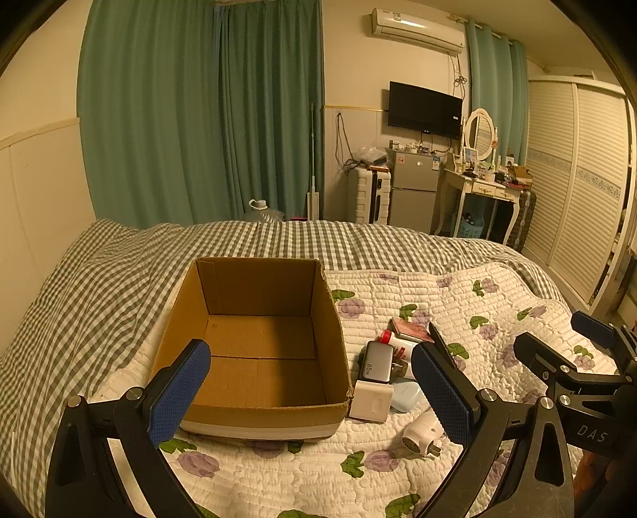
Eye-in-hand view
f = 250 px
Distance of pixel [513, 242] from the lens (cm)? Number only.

186.4

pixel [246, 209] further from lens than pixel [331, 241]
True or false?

true

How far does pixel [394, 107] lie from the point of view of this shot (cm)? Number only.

167.1

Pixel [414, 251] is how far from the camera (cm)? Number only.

53.9

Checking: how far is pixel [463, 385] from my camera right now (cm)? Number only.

6.9

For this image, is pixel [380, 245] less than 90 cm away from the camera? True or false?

true

